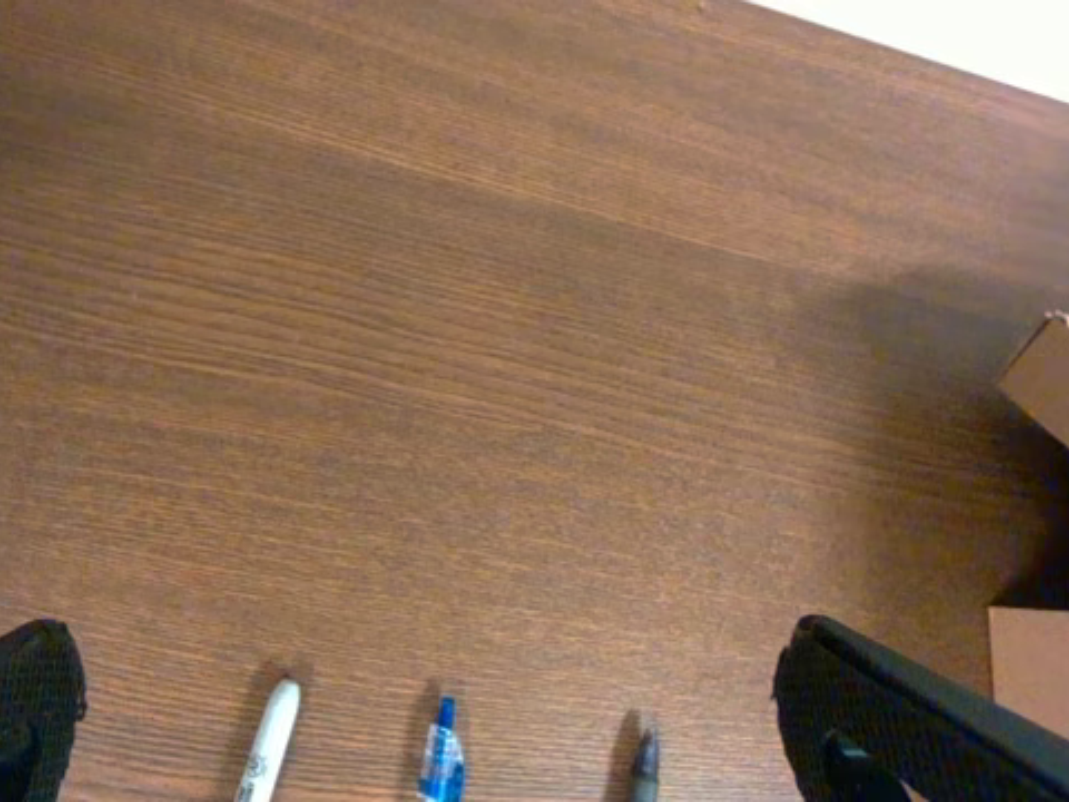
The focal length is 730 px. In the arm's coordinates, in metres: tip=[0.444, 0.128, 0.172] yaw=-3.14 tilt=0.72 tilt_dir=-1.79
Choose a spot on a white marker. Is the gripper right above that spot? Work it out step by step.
White marker: pixel (283, 709)
Spot straight below the gripper: (342, 609)
Gap right in the picture ≈ -0.019 m
Gap up in the picture ≈ -0.033 m
Picture right, in the arm's axes = (cos(yaw), sin(yaw)) = (cos(-3.14), sin(-3.14)) = (-1.000, -0.002)
Picture up, in the arm's axes = (-sin(yaw), cos(yaw)) = (0.002, -1.000)
Move = gap right × picture right + gap up × picture up = -0.019 × (-1.000, -0.002) + (-0.033) × (0.002, -1.000) = (0.019, 0.033) m
Target = tip + move = (0.444, 0.128) + (0.019, 0.033) = (0.463, 0.161) m
Length of the move = √(0.019² + 0.033²) = 0.038 m
Lined up (within 0.02 m)? 0.038 ≥ 0.02, so no
